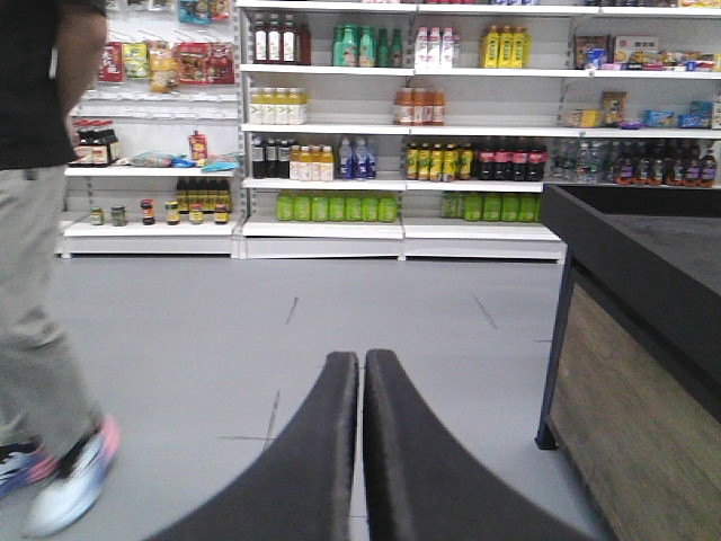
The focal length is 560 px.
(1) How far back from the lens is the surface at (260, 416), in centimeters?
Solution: about 167.5cm
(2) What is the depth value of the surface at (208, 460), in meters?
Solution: about 1.493m
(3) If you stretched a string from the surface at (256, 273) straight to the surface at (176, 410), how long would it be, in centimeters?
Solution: about 114.9cm
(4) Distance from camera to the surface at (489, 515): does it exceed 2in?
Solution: yes
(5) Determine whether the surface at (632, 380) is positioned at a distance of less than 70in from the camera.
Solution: yes
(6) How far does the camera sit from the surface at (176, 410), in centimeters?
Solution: about 168.5cm
